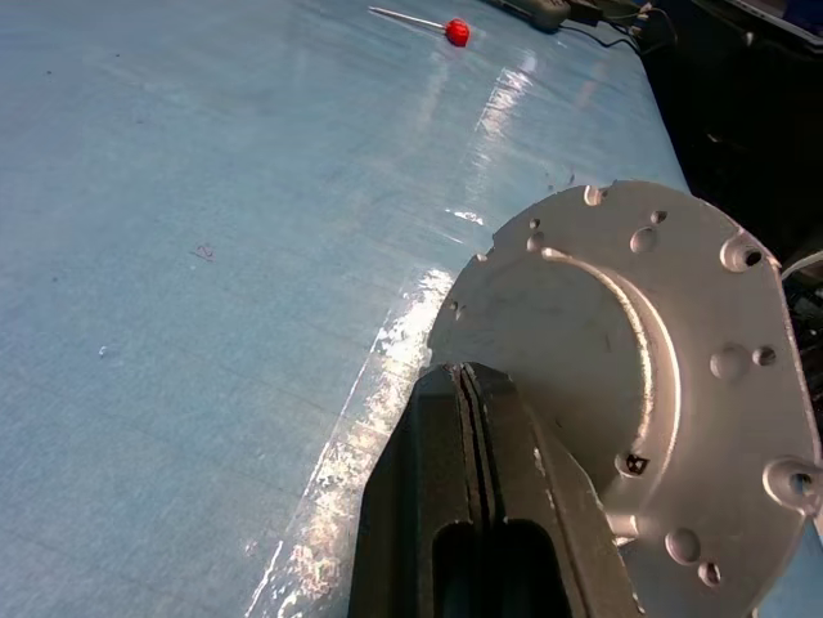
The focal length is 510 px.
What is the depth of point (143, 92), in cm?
27.4
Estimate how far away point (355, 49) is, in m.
0.405
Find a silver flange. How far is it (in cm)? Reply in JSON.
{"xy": [630, 308], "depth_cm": 9.1}
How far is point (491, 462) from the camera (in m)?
0.068
